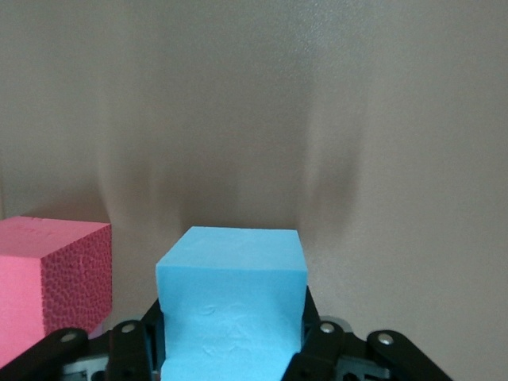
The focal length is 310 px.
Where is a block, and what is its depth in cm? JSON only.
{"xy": [232, 285], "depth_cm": 12.1}
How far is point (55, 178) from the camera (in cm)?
18.8
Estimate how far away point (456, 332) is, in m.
0.185
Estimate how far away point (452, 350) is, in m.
0.187
